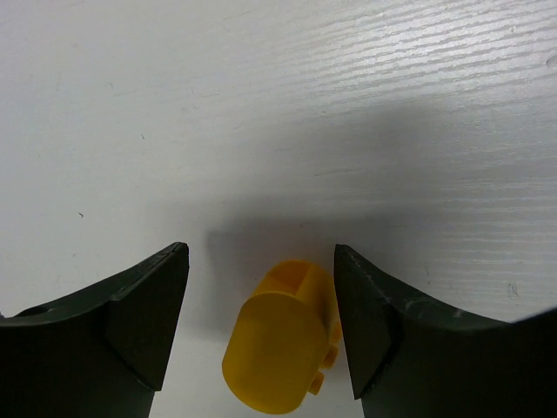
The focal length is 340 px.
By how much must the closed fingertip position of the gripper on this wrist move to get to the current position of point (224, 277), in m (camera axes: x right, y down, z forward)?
(-0.019, 0.016, 0.025)

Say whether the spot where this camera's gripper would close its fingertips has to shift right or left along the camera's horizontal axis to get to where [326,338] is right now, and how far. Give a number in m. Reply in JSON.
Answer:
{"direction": "right", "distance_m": 0.025}

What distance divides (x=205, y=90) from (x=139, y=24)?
42 mm

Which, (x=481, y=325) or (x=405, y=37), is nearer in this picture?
(x=481, y=325)

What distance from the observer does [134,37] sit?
153 mm

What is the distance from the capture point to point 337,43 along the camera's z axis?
127 millimetres

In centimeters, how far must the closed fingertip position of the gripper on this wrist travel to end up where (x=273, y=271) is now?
1.4

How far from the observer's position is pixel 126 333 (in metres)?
0.089

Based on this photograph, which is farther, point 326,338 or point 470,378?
point 326,338

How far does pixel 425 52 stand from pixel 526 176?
2.22 inches

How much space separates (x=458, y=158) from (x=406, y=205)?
0.025m

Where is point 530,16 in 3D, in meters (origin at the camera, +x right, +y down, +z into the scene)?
(0.082, -0.062, 0.107)

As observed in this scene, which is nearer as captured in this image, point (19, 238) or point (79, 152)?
point (79, 152)

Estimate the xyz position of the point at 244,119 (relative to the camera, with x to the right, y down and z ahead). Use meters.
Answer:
(-0.012, -0.040, 0.147)

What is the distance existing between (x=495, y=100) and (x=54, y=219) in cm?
23.0

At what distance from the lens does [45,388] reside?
61 mm

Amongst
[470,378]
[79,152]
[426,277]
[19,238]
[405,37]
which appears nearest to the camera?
[470,378]

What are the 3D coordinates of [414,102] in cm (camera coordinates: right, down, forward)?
(5.2, -4.0, 12.4)

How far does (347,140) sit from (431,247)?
55mm

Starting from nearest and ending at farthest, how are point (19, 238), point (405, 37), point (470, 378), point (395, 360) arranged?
point (470, 378)
point (395, 360)
point (405, 37)
point (19, 238)

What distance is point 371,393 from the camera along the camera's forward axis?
0.300 feet

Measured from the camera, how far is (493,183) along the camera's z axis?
0.405ft

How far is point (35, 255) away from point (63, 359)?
195 millimetres

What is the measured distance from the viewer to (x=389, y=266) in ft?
0.475

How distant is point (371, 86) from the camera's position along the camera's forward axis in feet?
0.419

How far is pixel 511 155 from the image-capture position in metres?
0.119

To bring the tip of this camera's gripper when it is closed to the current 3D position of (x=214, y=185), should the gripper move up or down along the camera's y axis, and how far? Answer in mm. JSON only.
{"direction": "up", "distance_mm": 30}
